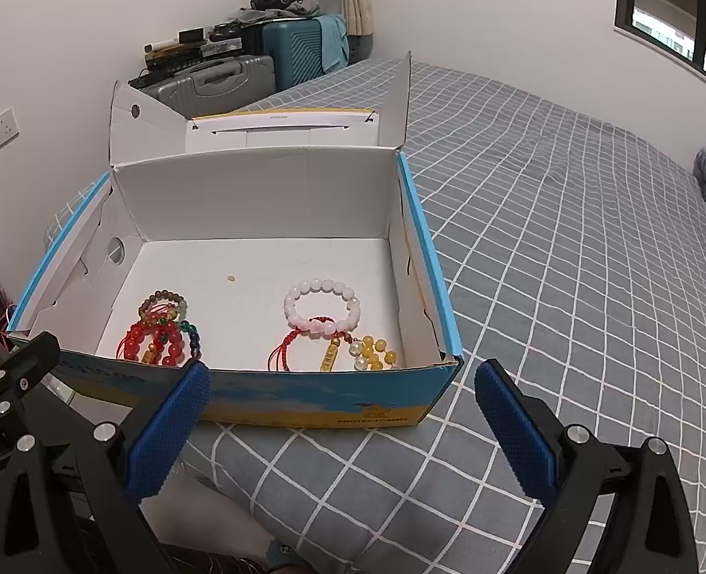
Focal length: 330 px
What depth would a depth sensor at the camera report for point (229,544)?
Approximately 56.5 centimeters.
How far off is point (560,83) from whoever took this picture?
Approximately 82.8 centimeters.
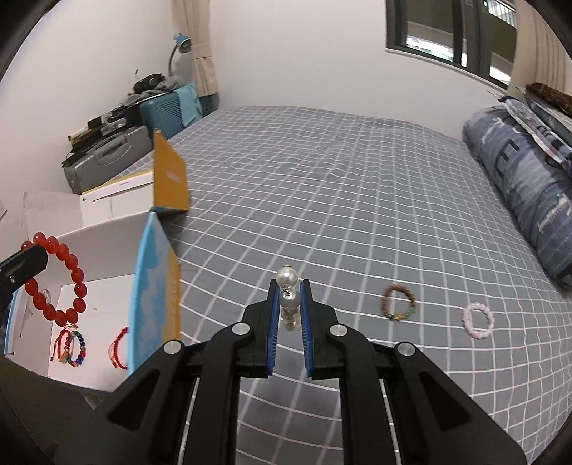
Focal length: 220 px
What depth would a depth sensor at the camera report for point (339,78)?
Approximately 87.5 centimeters.
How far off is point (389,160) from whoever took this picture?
Approximately 69.2 centimeters.
